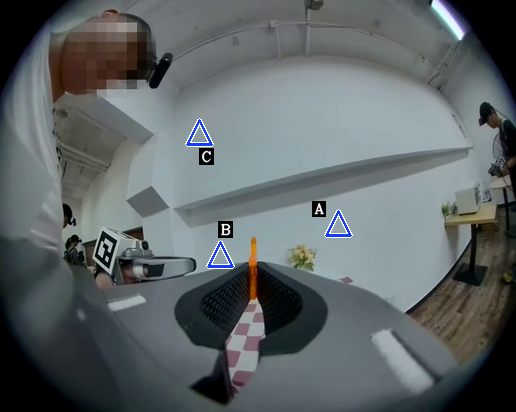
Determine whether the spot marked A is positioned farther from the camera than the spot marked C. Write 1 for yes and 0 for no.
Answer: 0
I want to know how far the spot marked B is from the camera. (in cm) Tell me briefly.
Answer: The spot marked B sits 84.8 cm from the camera.
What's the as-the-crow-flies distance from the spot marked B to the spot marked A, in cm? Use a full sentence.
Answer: As the crow flies, the spot marked B to the spot marked A is 85.9 cm.
